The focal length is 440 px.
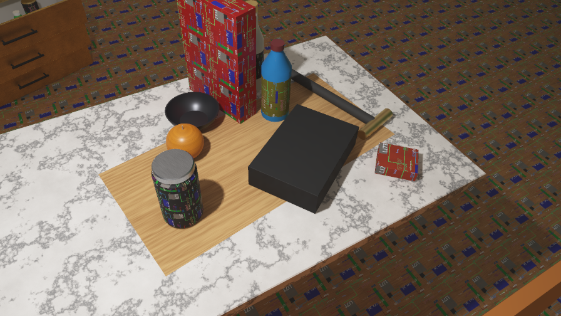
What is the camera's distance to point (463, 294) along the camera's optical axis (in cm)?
159.7

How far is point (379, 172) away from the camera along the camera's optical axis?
954 mm

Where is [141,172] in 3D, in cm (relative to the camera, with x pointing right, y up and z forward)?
(-29.8, -3.2, 93.6)

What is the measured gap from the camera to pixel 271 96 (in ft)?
3.292

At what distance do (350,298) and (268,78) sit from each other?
95.2 centimetres

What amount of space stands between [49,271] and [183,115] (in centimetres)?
45.0

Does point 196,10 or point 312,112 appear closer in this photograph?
point 196,10

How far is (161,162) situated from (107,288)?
0.782 feet

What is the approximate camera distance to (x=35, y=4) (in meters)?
2.066

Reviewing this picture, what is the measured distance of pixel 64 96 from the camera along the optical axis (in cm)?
226.0

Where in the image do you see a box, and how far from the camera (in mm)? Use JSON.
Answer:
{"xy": [397, 162], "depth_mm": 950}

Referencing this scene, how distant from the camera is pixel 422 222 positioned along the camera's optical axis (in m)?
1.809

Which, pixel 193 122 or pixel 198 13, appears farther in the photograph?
pixel 193 122

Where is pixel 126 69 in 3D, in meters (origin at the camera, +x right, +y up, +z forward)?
(-0.861, 0.491, 2.430)

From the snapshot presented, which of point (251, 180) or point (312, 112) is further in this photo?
point (312, 112)

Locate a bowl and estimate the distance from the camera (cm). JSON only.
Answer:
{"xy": [192, 110], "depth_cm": 107.0}

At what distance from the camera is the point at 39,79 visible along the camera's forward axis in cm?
221.8

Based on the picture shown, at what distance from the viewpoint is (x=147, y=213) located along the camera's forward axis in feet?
2.841

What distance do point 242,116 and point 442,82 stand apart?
177.4 centimetres

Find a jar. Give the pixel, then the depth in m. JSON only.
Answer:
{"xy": [177, 187], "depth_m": 0.751}
